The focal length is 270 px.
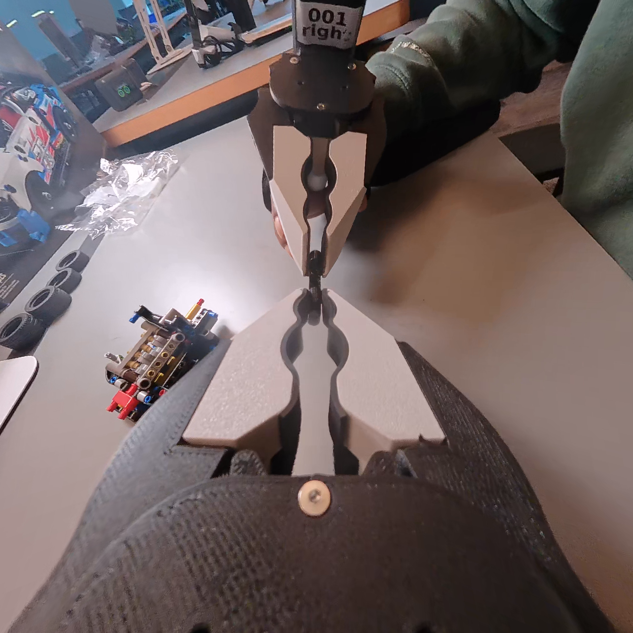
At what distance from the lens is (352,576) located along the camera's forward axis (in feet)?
0.135

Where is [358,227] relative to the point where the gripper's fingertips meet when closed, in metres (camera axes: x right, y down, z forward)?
(0.043, -0.076, 0.117)

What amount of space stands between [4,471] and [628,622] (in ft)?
1.365

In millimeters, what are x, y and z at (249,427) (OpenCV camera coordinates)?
(-17, 28, 66)

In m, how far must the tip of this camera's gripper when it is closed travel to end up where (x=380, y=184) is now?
0.204

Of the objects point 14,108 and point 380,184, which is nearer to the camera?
point 380,184

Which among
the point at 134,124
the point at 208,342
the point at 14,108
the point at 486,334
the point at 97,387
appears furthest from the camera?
the point at 134,124

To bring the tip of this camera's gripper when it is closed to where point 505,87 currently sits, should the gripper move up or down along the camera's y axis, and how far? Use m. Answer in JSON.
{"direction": "up", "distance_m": 0.225}

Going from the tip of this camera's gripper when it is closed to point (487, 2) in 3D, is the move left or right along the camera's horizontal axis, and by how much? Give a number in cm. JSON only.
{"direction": "right", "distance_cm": 15.4}

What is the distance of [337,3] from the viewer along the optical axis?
0.510ft

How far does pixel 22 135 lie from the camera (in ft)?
1.418

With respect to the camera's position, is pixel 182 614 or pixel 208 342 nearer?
pixel 182 614

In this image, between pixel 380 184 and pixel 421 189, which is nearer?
pixel 421 189

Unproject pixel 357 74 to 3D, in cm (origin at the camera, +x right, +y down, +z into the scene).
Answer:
(2.9, -17.0, 18.6)

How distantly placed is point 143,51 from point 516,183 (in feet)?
8.363

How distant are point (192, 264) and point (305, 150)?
0.210 m

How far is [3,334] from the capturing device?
12.80 inches

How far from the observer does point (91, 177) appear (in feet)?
1.725

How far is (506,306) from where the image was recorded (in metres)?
0.182

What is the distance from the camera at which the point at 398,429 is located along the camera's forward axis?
0.219 ft

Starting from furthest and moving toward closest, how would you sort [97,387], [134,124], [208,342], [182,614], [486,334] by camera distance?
[134,124] > [97,387] > [208,342] > [486,334] > [182,614]

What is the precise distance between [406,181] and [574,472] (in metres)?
0.273

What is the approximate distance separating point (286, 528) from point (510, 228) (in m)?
0.257

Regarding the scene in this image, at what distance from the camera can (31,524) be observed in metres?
0.199

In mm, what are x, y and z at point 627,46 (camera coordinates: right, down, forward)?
(171, -149, 146)

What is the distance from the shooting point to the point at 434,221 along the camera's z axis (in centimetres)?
24.3

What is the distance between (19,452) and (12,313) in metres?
0.270
